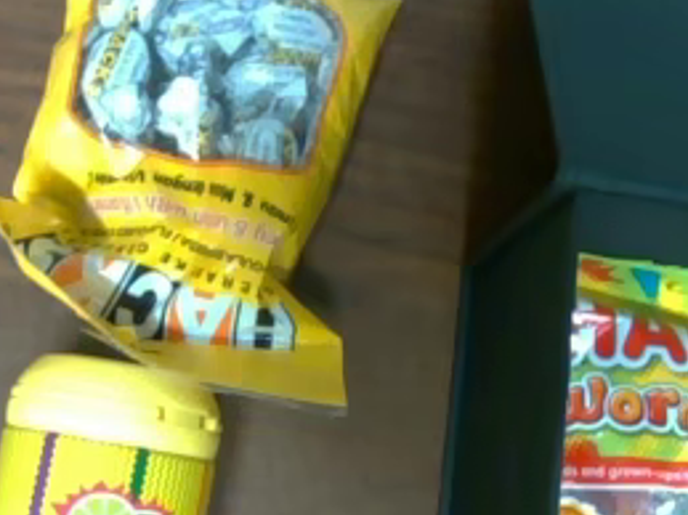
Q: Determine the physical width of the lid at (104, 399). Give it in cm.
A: ~2.0 cm
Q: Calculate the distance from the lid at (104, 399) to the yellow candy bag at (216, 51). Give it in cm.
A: ~11.1 cm
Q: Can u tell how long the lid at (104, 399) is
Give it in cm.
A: ~5.2 cm
